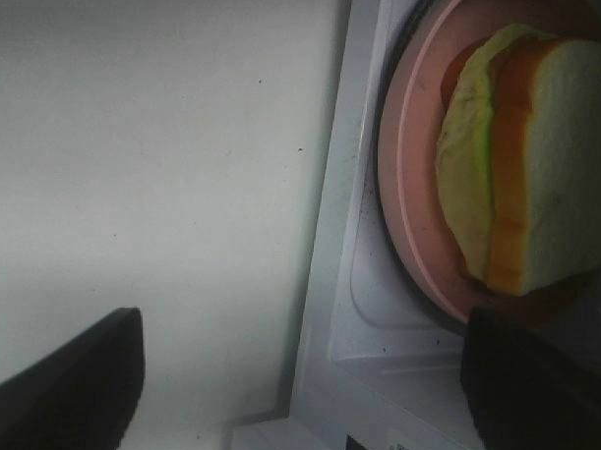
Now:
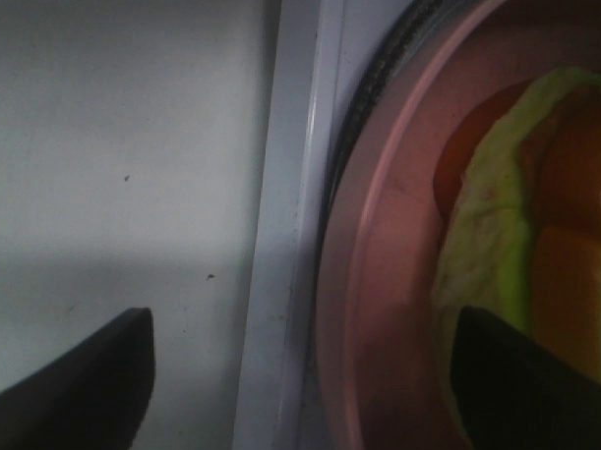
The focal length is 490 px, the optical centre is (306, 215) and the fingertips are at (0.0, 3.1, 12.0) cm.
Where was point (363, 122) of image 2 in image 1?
[404, 48]
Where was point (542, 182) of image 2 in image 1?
[500, 82]
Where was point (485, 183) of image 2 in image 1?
[469, 83]
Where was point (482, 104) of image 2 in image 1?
[471, 44]
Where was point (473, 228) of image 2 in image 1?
[462, 107]
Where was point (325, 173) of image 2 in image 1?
[381, 75]
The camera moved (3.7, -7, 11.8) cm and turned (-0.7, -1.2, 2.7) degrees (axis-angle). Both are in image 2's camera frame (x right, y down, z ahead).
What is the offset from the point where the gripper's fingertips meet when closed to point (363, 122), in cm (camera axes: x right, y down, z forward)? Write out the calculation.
Same point in image 1: (404, 48)
Lens distortion: small
With the camera's turn undone = (404, 48) rotated by (0.7, 1.2, -2.7) degrees = (407, 36)
Parallax in y = 36 - 122 = -86 px
Pixels from centre = 36 - 215 = -179 px
Depth = (focal length * move down - pixels from centre * move ahead) / parallax = (490 * (-7) - (-179) * 11.8) / (-86) = (-3430 - (-2112.2)) / (-86) = -1317.8 / (-86) = 15.3 cm
Right of the camera = (x - centre x) * depth / focal length = (363 - 306) * 15.3 / 490 = 1.8 cm
Down from the camera = (y - centre y) * depth / focal length = (122 - 215) * 15.3 / 490 = -2.9 cm
Offset = (right, down, depth) - fingertips = (1.8, -2.9, 15.3) - (0.0, 3.1, 12.0) = (1.8, -6.0, 3.3) cm
If I closed now, would that point be between the fingertips? no
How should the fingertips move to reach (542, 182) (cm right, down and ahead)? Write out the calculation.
Same point in image 1: (500, 82)
Lens distortion: small
With the camera's turn undone = (500, 82) rotated by (0.7, 1.2, -2.7) degrees = (506, 65)
Parallax in y = 65 - 182 = -117 px
Pixels from centre = 65 - 215 = -150 px
Depth = (focal length * move down - pixels from centre * move ahead) / parallax = (490 * (-7) - (-150) * 11.8) / (-117) = (-3430 - (-1770)) / (-117) = -1660 / (-117) = 14.2 cm
Right of the camera = (x - centre x) * depth / focal length = (542 - 306) * 14.2 / 490 = 6.8 cm
Down from the camera = (y - centre y) * depth / focal length = (182 - 215) * 14.2 / 490 = -1.0 cm
Offset = (right, down, depth) - fingertips = (6.8, -1.0, 14.2) - (0.0, 3.1, 12.0) = (6.8, -4.1, 2.2) cm
If I closed now, would that point be between the fingertips? no
